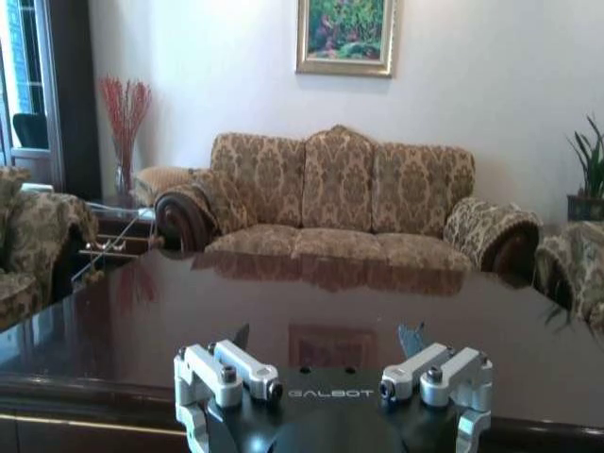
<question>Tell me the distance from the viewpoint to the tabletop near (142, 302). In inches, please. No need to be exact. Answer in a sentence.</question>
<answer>The tabletop near (142, 302) lies at roughly 39 in from the camera.</answer>
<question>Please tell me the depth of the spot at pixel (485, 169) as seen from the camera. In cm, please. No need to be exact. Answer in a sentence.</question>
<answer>The spot at pixel (485, 169) is at a depth of 262 cm.</answer>
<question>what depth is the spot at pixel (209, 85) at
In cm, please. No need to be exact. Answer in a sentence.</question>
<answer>The camera is separated from the spot at pixel (209, 85) by 271 cm.</answer>
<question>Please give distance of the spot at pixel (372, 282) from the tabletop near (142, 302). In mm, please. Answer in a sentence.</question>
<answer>The tabletop near (142, 302) lies at a distance from the spot at pixel (372, 282) of about 853 mm.</answer>
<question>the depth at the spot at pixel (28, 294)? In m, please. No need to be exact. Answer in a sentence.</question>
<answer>The spot at pixel (28, 294) has a depth from the camera of 1.23 m.</answer>
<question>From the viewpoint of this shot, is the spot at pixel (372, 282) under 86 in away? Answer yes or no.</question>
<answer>yes</answer>
